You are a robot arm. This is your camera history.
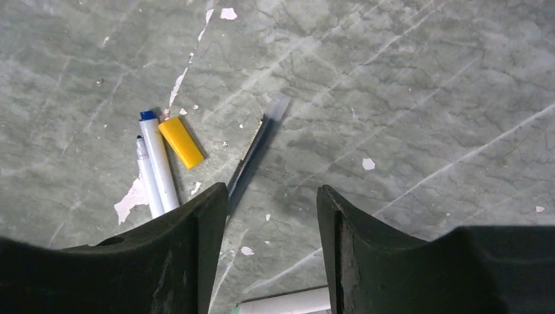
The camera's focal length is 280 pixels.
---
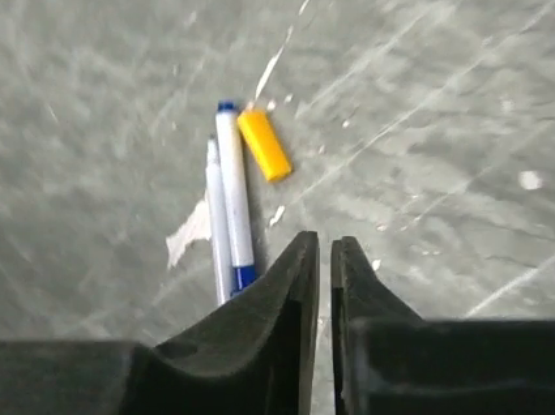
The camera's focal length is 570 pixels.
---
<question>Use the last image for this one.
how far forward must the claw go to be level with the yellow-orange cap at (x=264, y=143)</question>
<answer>Looks like 8 centimetres.</answer>
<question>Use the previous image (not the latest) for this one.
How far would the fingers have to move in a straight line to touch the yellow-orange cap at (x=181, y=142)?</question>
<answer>That's about 6 centimetres.</answer>
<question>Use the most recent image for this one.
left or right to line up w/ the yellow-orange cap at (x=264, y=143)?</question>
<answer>Should be left.</answer>
